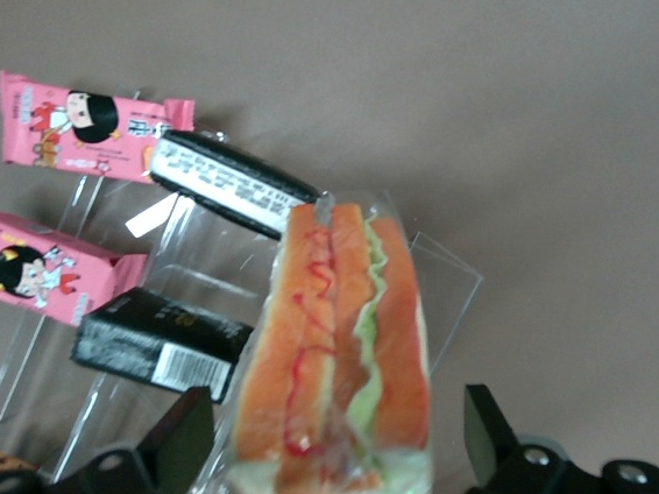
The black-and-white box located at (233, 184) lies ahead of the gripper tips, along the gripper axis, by 5.6 cm.
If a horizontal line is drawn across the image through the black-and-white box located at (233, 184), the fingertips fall below it.
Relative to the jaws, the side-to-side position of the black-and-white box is 5.2 cm left.
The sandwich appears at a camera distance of 12.0 cm.
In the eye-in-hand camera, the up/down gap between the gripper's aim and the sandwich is 2.3 cm up.
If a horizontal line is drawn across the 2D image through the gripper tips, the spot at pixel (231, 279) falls above it.
